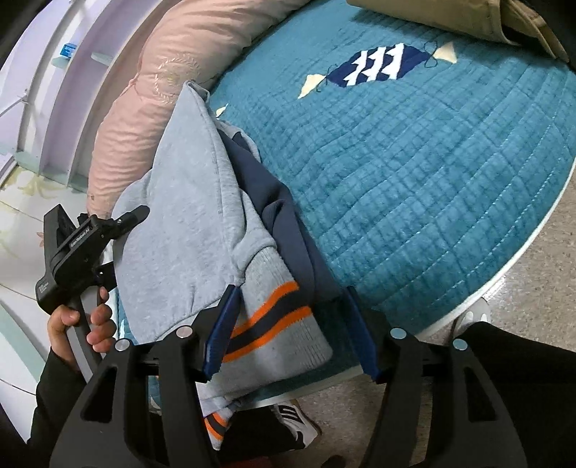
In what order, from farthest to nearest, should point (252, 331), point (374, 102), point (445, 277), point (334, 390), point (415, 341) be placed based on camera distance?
point (334, 390) > point (374, 102) > point (252, 331) > point (445, 277) > point (415, 341)

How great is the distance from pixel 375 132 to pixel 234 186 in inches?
3.93

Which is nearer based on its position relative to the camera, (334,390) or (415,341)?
(415,341)

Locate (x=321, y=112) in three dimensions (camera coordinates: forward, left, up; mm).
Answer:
(167, -28, 105)

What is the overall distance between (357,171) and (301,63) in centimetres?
20.0

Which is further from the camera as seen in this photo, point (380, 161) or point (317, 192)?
point (317, 192)

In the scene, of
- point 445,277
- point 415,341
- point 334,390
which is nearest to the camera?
point 415,341

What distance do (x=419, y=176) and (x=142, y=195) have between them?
25.6cm

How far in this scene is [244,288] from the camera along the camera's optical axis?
11.5 centimetres

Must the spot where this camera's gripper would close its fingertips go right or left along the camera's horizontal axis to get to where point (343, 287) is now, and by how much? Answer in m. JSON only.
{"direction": "right", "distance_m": 0.030}

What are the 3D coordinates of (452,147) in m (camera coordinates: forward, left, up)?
(0.093, -0.093, 0.049)

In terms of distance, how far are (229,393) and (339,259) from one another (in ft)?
0.365

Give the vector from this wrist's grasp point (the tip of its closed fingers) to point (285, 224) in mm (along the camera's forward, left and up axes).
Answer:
(0, 3, 43)

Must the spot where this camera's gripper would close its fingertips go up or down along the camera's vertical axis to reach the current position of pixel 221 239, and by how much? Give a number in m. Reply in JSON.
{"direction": "up", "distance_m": 0.034}

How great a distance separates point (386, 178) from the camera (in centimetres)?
11.6

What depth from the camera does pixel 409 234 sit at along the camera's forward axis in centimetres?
10.1

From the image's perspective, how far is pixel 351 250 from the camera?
0.390ft

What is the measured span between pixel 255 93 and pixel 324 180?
0.213 m

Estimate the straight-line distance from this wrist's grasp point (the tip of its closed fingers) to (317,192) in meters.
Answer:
0.069

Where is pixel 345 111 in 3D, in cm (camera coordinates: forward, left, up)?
(15.1, -4.5, 9.8)

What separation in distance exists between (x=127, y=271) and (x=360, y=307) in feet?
0.703

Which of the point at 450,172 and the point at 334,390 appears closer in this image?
the point at 450,172

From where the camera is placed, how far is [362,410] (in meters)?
0.434

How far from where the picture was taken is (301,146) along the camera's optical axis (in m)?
0.167

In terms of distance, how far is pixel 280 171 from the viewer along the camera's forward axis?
0.175 m

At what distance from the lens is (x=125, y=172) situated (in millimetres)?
458

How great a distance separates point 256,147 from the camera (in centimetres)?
20.7
